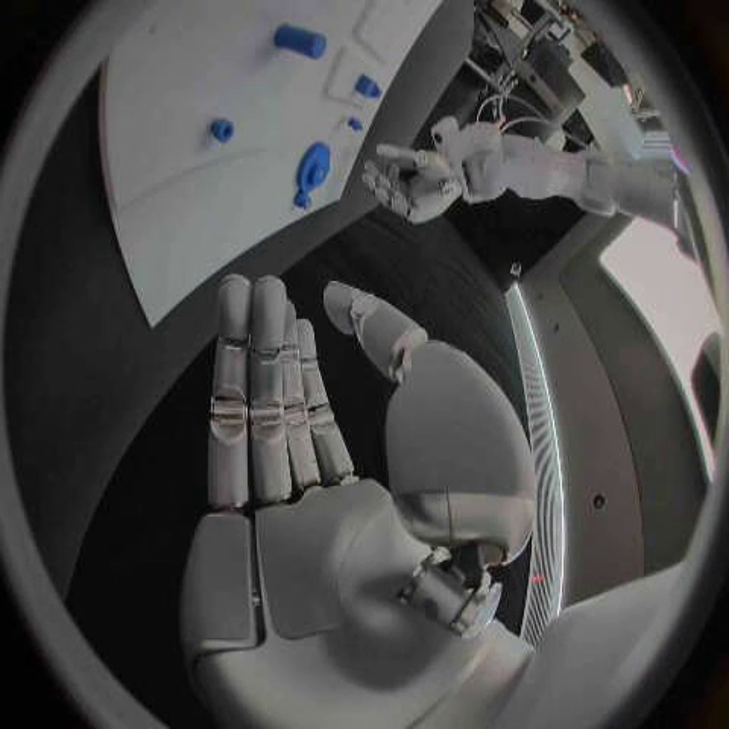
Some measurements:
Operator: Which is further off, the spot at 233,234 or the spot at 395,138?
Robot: The spot at 395,138.
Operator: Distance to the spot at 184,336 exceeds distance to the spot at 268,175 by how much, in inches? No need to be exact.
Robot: 1 inch.
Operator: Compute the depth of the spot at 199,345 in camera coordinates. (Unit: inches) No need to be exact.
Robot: 10 inches.
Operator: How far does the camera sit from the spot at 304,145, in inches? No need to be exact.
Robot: 8 inches.
